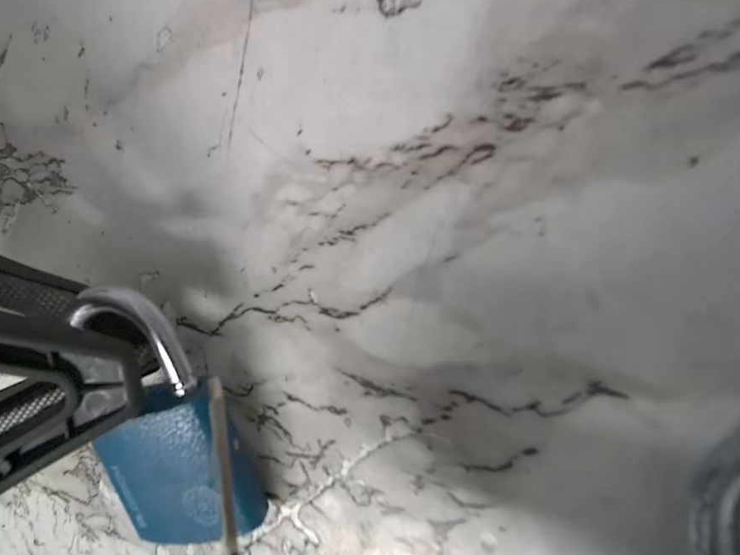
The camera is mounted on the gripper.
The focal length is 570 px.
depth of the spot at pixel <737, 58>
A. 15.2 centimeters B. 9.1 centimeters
B.
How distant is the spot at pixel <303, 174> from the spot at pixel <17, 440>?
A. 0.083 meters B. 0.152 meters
A.
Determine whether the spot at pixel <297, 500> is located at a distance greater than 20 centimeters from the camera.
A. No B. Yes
A.
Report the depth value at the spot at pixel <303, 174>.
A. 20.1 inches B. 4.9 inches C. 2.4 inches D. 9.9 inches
B.
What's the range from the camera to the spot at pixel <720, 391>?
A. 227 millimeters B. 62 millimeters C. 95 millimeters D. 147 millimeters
C.
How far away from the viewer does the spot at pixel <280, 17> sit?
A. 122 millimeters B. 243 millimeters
A.
